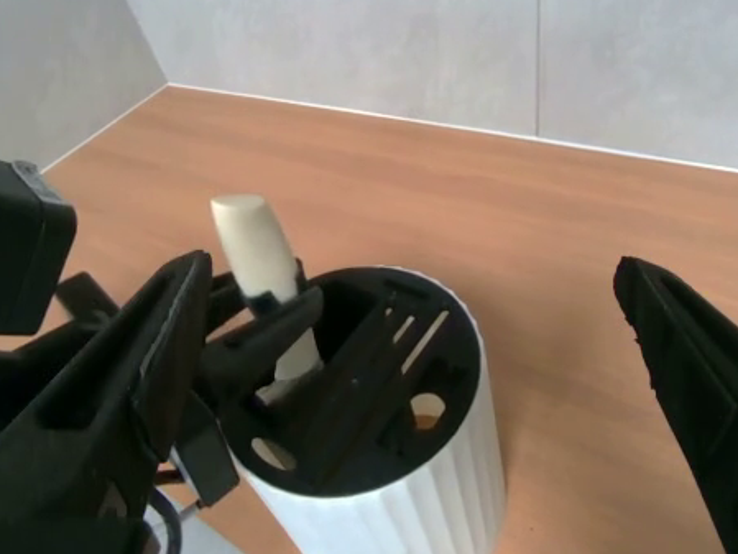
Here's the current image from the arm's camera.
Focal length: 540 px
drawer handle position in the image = Not in this picture
